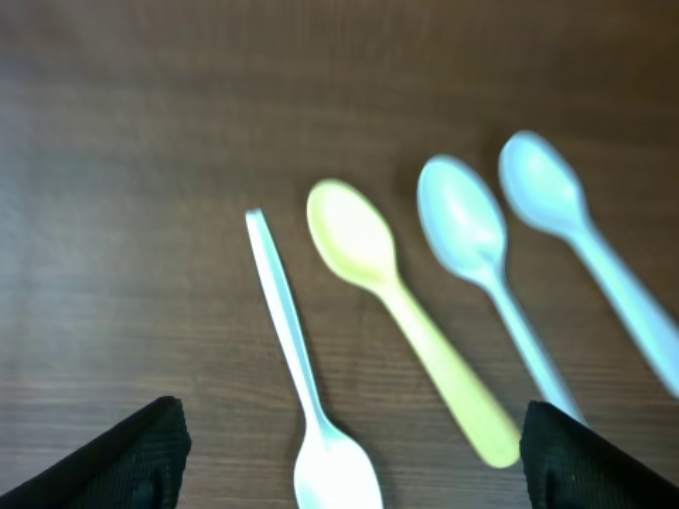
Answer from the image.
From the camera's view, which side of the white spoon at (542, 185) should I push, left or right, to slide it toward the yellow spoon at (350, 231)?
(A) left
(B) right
(B) right
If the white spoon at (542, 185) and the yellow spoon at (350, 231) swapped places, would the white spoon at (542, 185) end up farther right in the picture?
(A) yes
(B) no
(B) no
